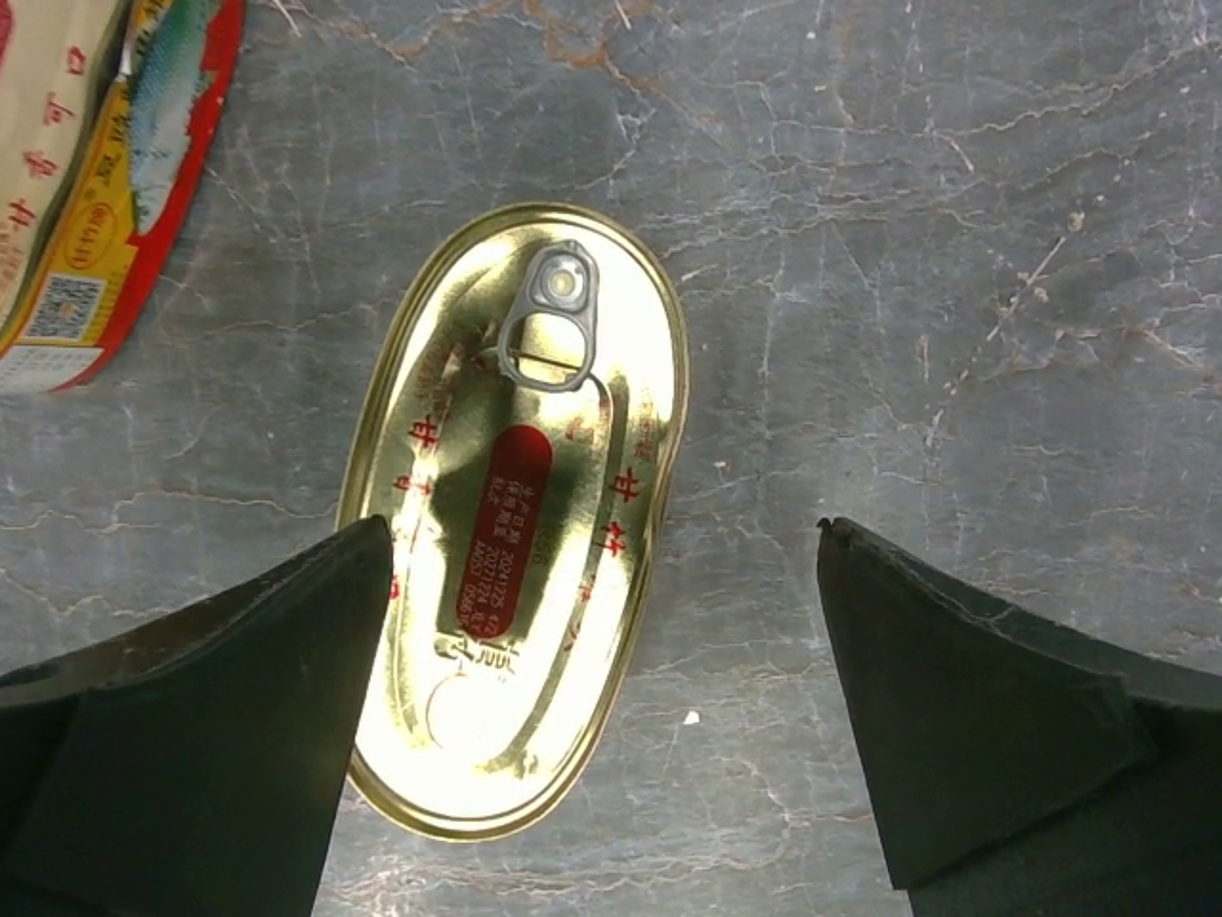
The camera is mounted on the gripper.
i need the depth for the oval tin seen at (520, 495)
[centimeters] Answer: 17 centimeters from the camera.
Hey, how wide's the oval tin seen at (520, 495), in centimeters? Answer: I'd put it at 7 centimeters.
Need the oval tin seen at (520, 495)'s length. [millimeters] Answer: Estimated 147 millimeters.
